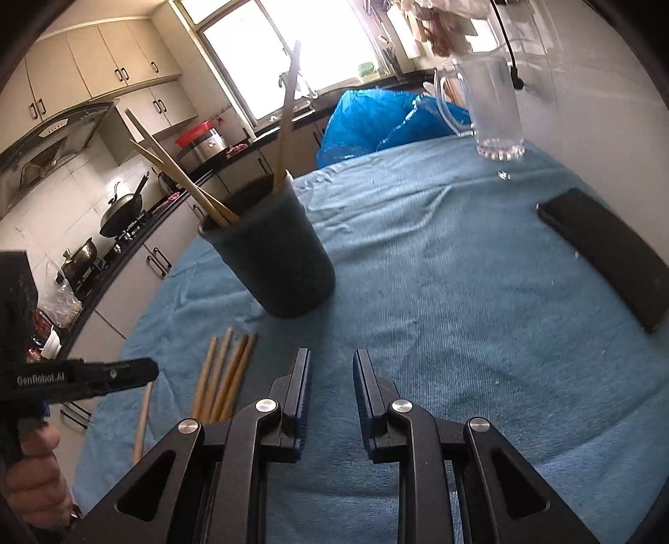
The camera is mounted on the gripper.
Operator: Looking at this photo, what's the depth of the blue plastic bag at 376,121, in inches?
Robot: 23.7 inches.
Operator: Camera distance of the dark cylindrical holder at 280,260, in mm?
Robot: 178 millimetres.
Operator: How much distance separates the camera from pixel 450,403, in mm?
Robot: 118 millimetres.
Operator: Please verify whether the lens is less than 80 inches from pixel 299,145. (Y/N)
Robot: Y.
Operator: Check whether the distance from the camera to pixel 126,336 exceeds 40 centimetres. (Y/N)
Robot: Y.
